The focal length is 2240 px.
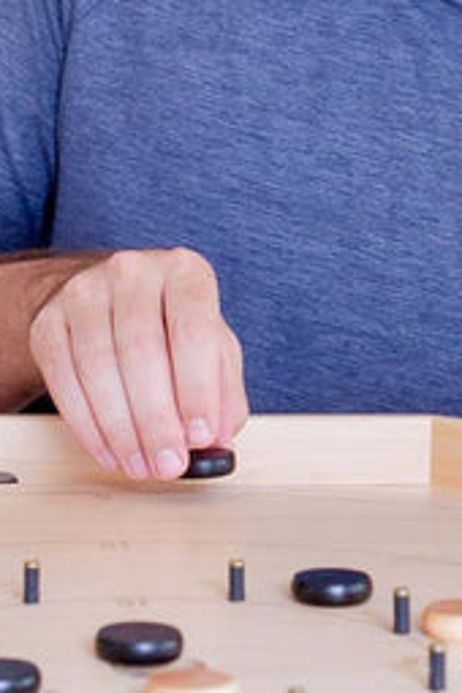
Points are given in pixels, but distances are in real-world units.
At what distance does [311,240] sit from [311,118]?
0.08 m

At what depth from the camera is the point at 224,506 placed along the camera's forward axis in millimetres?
1131

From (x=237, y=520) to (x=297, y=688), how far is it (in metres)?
0.31

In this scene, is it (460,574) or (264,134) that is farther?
(264,134)

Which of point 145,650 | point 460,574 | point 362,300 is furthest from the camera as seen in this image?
point 362,300

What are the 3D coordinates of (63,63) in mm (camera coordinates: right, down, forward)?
(-113, -191, 1510)

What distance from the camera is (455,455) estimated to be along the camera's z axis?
119 cm

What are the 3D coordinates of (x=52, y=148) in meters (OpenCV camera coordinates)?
(-0.12, -0.14, 1.54)

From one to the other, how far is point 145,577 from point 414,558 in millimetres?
130

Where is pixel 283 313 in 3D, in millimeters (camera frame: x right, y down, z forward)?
(35, -22, 1500)

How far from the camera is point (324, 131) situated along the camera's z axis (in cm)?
149

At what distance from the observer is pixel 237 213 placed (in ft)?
4.91

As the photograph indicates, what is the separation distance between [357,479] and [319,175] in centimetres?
34

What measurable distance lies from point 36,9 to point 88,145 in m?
0.10

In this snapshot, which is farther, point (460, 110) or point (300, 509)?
point (460, 110)

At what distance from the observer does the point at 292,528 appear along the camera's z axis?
1.09 meters

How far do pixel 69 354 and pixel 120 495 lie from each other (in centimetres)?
8

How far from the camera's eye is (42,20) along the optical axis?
1501 millimetres

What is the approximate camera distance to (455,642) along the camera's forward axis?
2.92 feet

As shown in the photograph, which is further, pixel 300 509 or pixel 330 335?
pixel 330 335

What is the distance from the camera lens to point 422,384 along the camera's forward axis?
1.50 m

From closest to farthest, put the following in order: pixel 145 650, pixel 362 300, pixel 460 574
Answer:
1. pixel 145 650
2. pixel 460 574
3. pixel 362 300

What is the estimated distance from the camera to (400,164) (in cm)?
149
